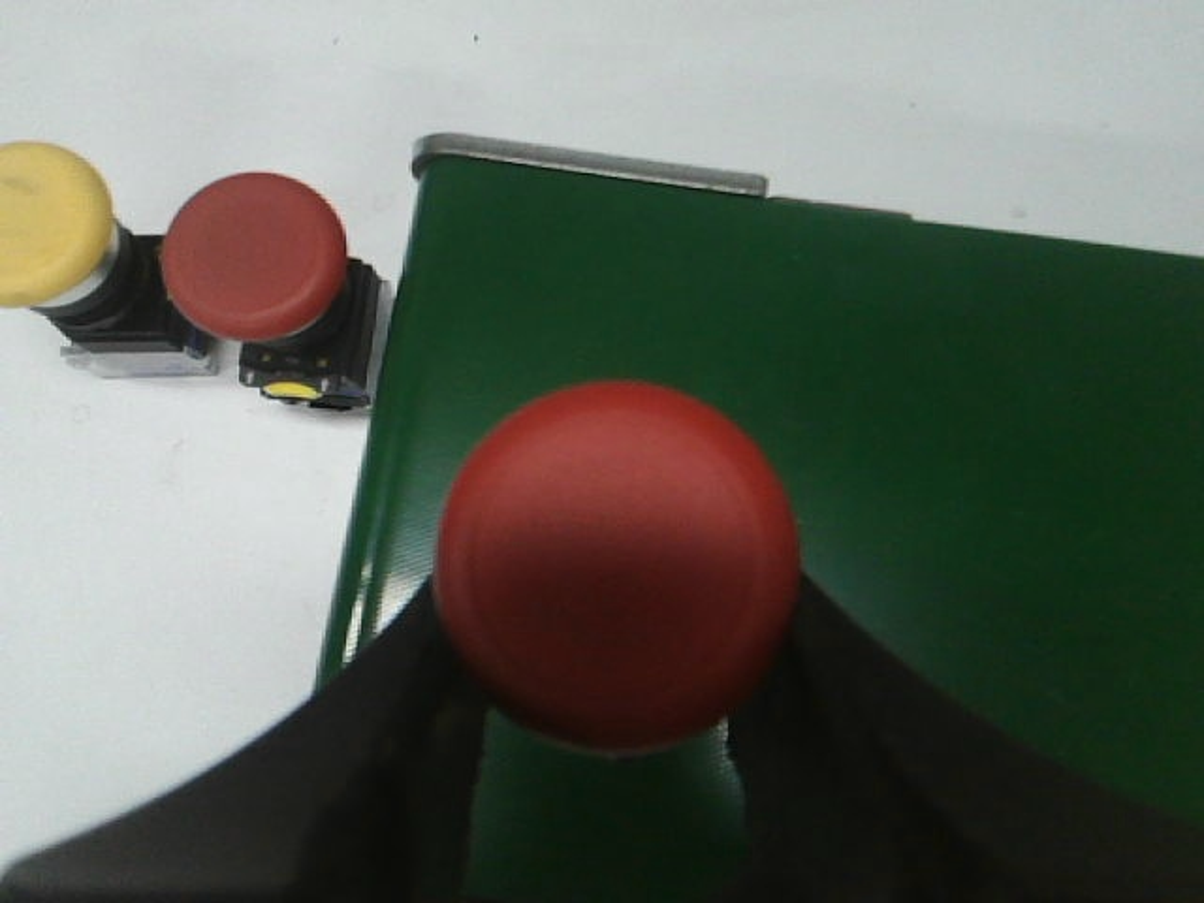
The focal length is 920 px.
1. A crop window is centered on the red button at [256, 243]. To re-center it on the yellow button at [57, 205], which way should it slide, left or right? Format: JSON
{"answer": "left"}
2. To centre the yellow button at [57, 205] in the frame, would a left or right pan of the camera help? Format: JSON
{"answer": "left"}
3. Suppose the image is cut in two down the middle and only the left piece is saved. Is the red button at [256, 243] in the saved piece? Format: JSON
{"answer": "yes"}
